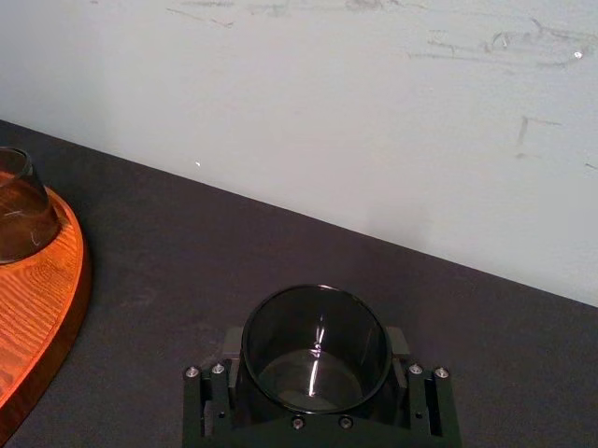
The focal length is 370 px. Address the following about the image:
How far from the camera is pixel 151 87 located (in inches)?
13.30

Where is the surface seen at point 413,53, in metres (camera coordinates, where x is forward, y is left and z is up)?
(0.240, -0.074, 0.116)

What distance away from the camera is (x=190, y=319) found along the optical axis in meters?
0.245

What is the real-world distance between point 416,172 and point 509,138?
66 millimetres

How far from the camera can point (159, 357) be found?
22.3cm

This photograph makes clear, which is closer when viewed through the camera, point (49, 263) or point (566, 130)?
point (566, 130)

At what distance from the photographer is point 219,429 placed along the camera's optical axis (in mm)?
133

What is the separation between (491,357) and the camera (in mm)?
239

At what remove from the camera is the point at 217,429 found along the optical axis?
13.3 centimetres

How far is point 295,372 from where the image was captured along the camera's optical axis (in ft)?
0.633

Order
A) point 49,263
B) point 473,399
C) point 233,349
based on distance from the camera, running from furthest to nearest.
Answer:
point 49,263
point 473,399
point 233,349

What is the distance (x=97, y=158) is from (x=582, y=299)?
1.590ft

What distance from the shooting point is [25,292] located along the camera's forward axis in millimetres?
248

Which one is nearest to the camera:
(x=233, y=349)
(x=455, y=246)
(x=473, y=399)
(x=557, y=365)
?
(x=233, y=349)

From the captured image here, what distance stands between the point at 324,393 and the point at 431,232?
0.575ft

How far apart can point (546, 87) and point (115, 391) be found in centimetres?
31.0

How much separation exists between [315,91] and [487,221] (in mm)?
167

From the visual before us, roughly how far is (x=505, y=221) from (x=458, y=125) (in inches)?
3.34

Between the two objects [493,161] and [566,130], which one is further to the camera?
[493,161]

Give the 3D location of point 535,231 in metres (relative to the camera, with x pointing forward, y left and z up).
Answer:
(0.274, -0.176, -0.001)

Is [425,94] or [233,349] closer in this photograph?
[233,349]

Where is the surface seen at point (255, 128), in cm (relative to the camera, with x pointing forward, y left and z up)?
(31.8, 3.9, 8.8)

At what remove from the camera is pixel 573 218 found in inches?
10.19
